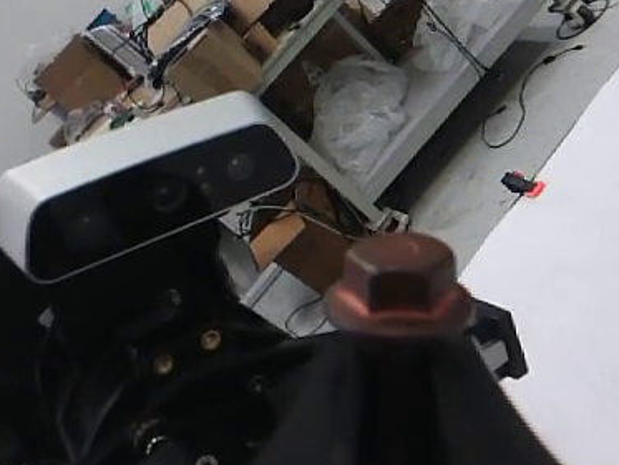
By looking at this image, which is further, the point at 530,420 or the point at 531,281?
the point at 531,281

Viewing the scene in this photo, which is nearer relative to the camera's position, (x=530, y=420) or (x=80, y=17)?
(x=530, y=420)

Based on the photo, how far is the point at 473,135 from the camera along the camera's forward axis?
2764mm

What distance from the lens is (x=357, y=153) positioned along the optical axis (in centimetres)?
276.5

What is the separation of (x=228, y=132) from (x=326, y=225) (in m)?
2.37

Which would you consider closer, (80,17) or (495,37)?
(495,37)

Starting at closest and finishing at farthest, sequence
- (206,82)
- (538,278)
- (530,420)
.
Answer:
1. (530,420)
2. (538,278)
3. (206,82)

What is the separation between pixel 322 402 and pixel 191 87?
7.769 ft

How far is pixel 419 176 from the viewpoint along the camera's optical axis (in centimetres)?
287.4

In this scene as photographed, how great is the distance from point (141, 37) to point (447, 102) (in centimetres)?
136.2

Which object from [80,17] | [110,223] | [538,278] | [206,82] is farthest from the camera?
[80,17]

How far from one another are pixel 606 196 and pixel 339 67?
2447 millimetres

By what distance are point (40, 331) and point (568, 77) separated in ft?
8.33

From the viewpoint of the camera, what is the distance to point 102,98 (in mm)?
3934

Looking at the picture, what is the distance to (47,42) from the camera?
14.040 ft

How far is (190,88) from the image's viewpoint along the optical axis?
7.870 ft

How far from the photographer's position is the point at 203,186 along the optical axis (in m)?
0.18

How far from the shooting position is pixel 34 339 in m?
0.23

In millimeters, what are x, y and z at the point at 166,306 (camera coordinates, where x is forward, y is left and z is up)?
(202, 34, -17)

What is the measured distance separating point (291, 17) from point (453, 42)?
590 mm

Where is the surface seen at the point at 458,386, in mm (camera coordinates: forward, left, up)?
(102, -19, -19)

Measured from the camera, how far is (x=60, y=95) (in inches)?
154.10

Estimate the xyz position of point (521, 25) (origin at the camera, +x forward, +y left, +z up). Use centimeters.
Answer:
(273.7, -74.0, 72.0)
